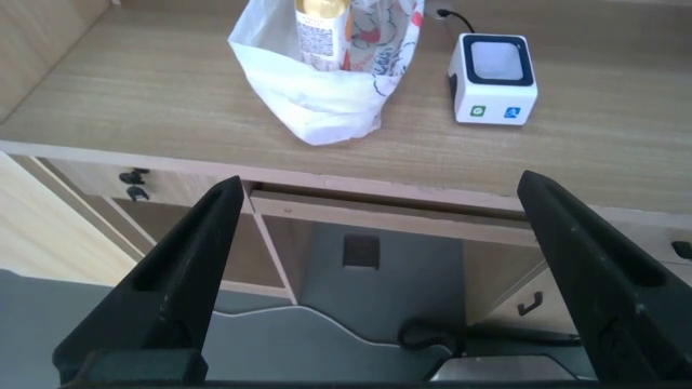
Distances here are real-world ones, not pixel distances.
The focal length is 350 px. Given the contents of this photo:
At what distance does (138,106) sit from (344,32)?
291mm

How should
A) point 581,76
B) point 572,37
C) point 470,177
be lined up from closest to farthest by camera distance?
point 470,177, point 581,76, point 572,37

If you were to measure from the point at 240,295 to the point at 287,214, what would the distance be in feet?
1.966

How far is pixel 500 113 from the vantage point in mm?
452

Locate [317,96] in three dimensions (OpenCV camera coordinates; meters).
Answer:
(-0.034, -0.120, 0.409)

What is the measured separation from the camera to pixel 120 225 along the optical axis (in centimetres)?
68.4

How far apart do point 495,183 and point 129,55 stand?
55.5 centimetres

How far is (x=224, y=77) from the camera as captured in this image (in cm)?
50.8

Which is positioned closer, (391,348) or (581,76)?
(581,76)

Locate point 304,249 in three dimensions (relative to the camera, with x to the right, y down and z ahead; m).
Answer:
(-0.119, 0.136, 1.002)

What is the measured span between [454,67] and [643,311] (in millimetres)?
462

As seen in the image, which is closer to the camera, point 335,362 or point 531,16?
point 531,16

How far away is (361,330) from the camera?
983 millimetres

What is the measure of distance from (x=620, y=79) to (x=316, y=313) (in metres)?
0.855

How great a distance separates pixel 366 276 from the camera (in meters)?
1.072

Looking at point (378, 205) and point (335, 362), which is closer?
point (378, 205)

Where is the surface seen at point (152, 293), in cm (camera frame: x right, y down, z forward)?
(-4.5, 2.1, 8.1)

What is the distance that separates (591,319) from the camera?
0.090m

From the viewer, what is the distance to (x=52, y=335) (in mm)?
969

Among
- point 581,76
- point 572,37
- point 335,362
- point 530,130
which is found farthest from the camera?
point 335,362

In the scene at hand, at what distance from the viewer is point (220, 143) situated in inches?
17.38

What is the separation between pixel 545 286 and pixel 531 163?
356 mm

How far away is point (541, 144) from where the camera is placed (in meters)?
0.457
